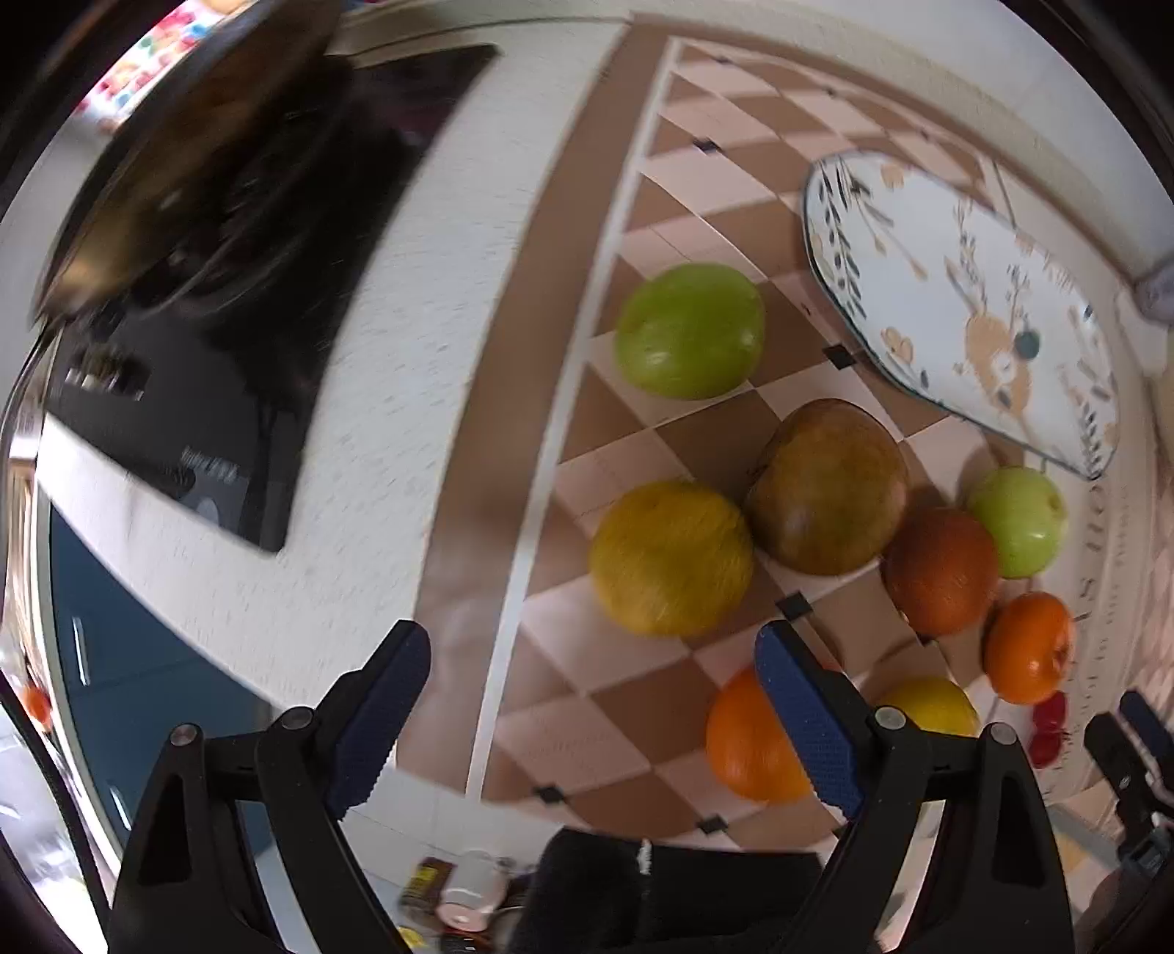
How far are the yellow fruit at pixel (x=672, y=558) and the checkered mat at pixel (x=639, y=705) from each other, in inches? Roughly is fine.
3
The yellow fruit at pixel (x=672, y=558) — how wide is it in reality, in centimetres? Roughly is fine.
5
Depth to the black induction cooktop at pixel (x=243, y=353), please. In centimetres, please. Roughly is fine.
19
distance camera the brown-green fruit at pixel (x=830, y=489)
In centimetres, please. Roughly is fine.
12
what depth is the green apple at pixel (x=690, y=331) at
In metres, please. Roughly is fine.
0.13
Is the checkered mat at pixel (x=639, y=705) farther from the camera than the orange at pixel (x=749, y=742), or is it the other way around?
checkered mat
